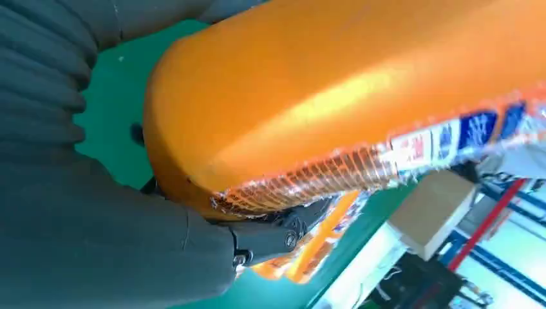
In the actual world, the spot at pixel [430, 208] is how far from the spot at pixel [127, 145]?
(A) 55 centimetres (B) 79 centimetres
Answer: B
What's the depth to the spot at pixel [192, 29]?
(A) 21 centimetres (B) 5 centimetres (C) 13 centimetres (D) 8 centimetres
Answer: A
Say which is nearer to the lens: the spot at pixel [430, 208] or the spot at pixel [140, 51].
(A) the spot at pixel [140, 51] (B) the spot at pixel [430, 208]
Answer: A
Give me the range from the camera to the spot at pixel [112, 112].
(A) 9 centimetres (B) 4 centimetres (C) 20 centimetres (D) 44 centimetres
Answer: C
